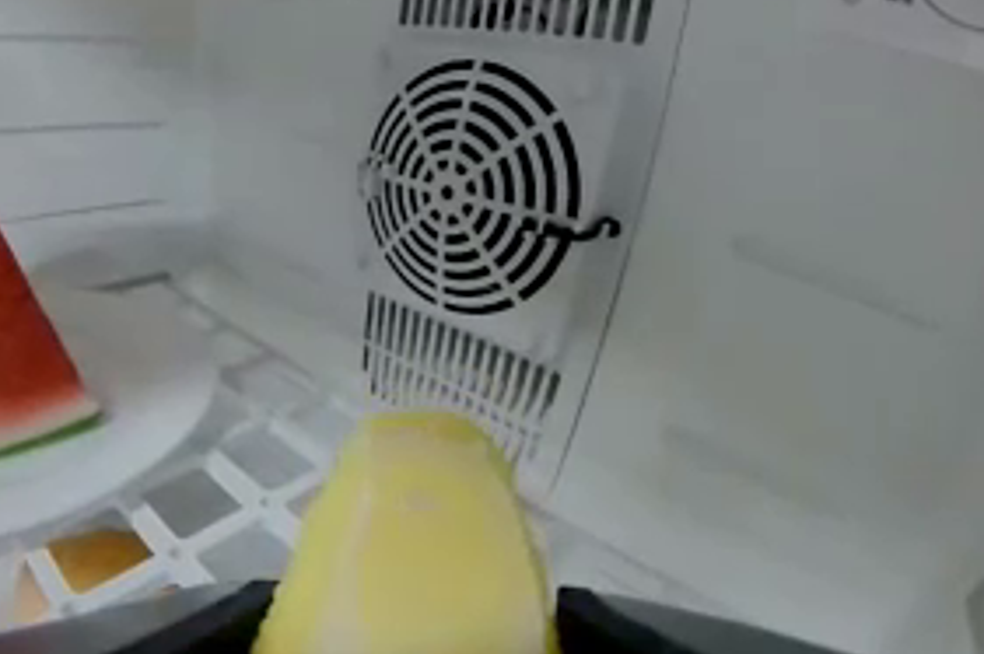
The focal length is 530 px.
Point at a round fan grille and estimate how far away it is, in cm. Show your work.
Pixel: (470, 166)
Edges: (472, 61), (472, 313)
Size in the image = 313 - 61 = 252 px
Physical size ≈ 8.0 cm
Depth = focal length × physical size / size in the image = 530 × 8.0 / 252 = 16.8 cm
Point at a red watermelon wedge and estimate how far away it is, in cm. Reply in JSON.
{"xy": [1, 382], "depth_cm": 12.9}
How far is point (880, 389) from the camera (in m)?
0.111
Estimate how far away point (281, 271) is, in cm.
24.6
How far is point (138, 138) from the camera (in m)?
0.233
